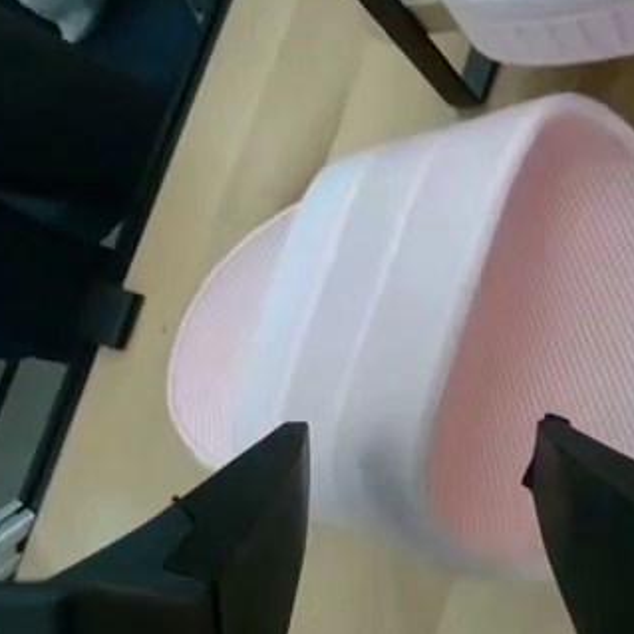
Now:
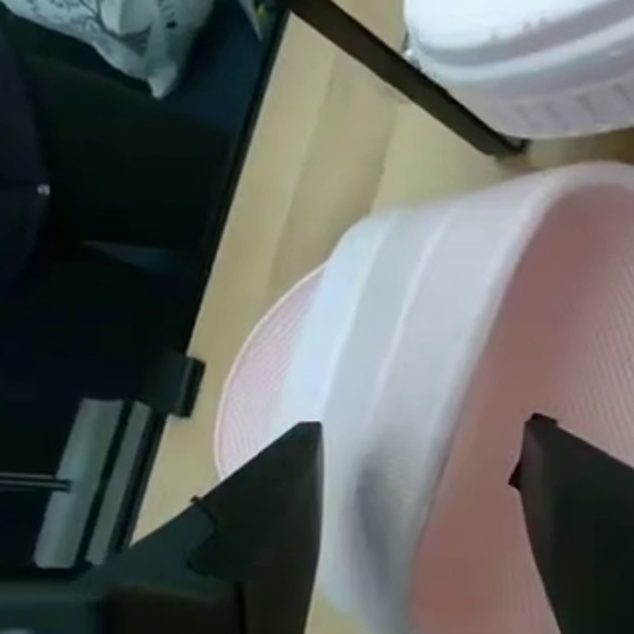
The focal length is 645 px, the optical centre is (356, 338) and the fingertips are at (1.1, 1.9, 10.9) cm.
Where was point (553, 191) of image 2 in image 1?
[541, 112]
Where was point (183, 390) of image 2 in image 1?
[120, 322]
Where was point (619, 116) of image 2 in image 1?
[607, 45]
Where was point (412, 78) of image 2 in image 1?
[395, 11]
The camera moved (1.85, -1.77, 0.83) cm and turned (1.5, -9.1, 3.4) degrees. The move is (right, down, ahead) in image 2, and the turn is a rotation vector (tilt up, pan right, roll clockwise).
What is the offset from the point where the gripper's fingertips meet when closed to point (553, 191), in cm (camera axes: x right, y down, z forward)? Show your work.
In image 1: (541, 112)
Lens distortion: small
Without the rotation = (541, 112) rotated by (-1.5, 9.1, -3.4) degrees = (641, 104)
Disparity in x = 641 − 553 = 88 px
Pixels from centre = 641 − 356 = 285 px
Depth = (focal length × move right − pixels from centre × move ahead) ÷ disparity = (645 × 1.85 − 285 × 0.83) ÷ 88 = (1193.25 − 236.55) ÷ 88 = 956.7 ÷ 88 = 10.9 cm
Right of the camera = (x − centre x) × depth ÷ focal length = (553 − 356) × 10.9 ÷ 645 = 3.3 cm
Down from the camera = (y − centre y) × depth ÷ focal length = (191 − 338) × 10.9 ÷ 645 = -2.5 cm
From the fingertips = (right, down, depth) − fingertips = (3.3, -2.5, 10.9) − (1.1, 1.9, 10.9) = (2.2, -4.4, 0.0) cm
Is that point where the fingertips would close? no
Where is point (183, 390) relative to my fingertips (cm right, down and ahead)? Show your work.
In image 1: (120, 322)
Lens distortion: small
Without the rotation = (120, 322) rotated by (-1.5, 9.1, -3.4) degrees = (231, 350)
Disparity in x = 231 − 183 = 48 px
Pixels from centre = 231 − 356 = -125 px
Depth = (focal length × move right − pixels from centre × move ahead) ÷ disparity = (645 × 1.85 − (-125) × 0.83) ÷ 48 = (1193.25 − (-103.75)) ÷ 48 = 1297 ÷ 48 = 27.0 cm
Right of the camera = (x − centre x) × depth ÷ focal length = (183 − 356) × 27.0 ÷ 645 = -7.2 cm
Down from the camera = (y − centre y) × depth ÷ focal length = (390 − 338) × 27.0 ÷ 645 = 2.2 cm
From the fingertips = (right, down, depth) − fingertips = (-7.2, 2.2, 27.0) − (1.1, 1.9, 10.9) = (-8.3, 0.3, 16.1) cm
Is that point where the fingertips would close? no
